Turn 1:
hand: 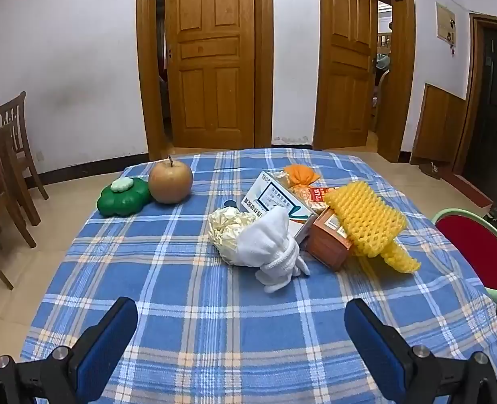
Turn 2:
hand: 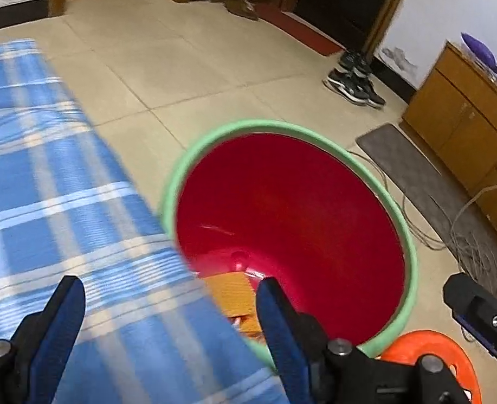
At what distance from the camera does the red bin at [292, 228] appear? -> Approx. 0.440 meters
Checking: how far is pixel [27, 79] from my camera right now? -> Approx. 0.249 meters
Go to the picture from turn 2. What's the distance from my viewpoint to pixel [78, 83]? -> Approx. 1.098 meters
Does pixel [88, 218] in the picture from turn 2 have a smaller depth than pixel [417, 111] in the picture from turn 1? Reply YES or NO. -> YES
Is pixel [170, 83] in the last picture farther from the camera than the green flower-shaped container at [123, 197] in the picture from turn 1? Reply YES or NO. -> YES
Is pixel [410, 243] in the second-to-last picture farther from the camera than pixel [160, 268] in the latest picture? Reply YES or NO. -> YES
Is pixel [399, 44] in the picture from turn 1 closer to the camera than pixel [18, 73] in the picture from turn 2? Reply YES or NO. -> NO
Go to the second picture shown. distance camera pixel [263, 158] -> Approx. 0.362 meters
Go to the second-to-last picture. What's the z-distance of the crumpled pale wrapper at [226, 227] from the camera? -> Approx. 0.252 meters
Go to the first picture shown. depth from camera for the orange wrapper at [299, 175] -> Approx. 0.355 meters
